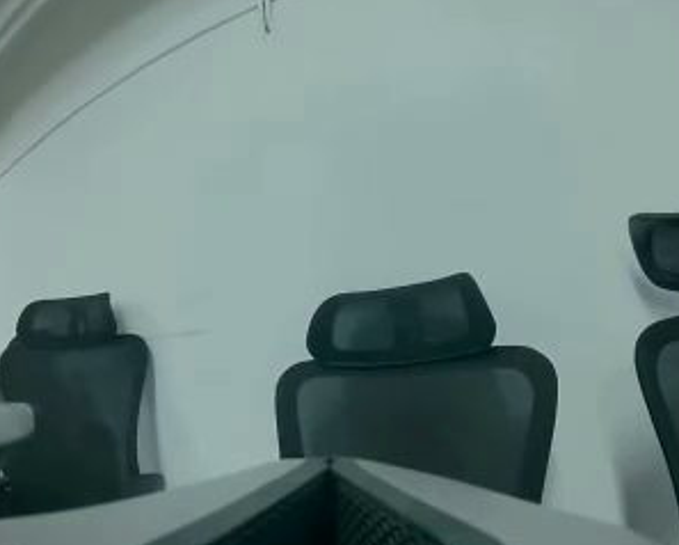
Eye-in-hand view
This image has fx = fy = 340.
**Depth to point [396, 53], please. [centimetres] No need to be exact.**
I'd estimate 84 centimetres.

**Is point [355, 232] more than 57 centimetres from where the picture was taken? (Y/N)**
Y

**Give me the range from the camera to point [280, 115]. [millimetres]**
The camera is 927 millimetres from point [280, 115].

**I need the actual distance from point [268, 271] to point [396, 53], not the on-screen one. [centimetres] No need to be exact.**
I'd say 67 centimetres.

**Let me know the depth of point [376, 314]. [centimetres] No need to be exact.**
67 centimetres.

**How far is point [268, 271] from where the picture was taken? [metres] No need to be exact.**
Maybe 0.88 metres.

